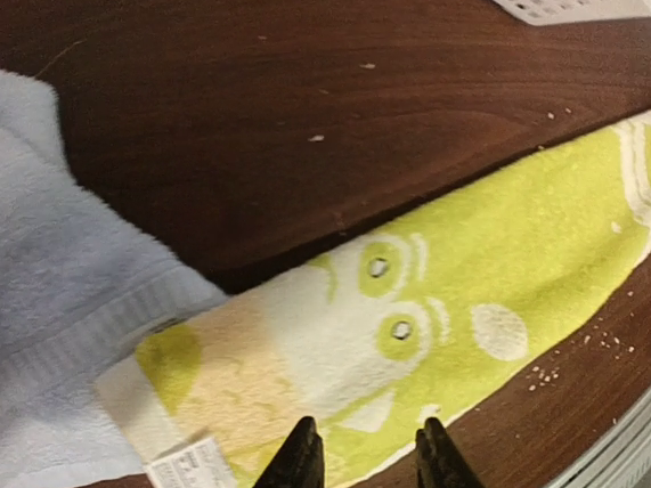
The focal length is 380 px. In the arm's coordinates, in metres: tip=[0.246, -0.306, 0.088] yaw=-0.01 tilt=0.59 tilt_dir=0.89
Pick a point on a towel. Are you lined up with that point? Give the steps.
Towel: pixel (403, 326)
Going straight down, the gripper lands at: (309, 365)
Gap right in the image ≈ 0.047 m
Gap up in the image ≈ 0.012 m
Image right, in the arm's axes = (cos(yaw), sin(yaw)) = (cos(-0.01), sin(-0.01)) = (1.000, -0.010)
Image up, in the arm's axes = (-sin(yaw), cos(yaw)) = (0.010, 1.000)
Move = gap right · image right + gap up · image up = 0.047 · (1.000, -0.010) + 0.012 · (0.010, 1.000) = (0.047, 0.012) m
Target = tip + move = (0.246, -0.306) + (0.047, 0.012) = (0.293, -0.294) m
Distance to move = √(0.047² + 0.012²) = 0.049 m
Lined up (within 0.02 m)? 0.049 ≥ 0.02, so no
